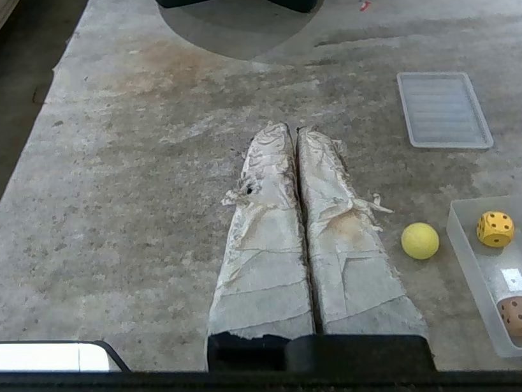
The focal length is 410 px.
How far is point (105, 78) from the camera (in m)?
1.231
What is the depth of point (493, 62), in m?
1.131
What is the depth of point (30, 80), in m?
1.259
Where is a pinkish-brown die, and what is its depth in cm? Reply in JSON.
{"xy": [521, 314], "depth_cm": 64.0}
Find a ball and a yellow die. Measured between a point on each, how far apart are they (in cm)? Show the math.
Ball: pixel (419, 237), depth ≈ 74.2 cm
Yellow die: pixel (495, 225), depth ≈ 74.5 cm
Gap in the image plane ≈ 14.5 cm
Depth gap = 74.5 - 74.2 = 0.3 cm
Total distance = √(gap in the image plane² + depth gap²) = √(14.5² + 0.3²) = 14.5 cm
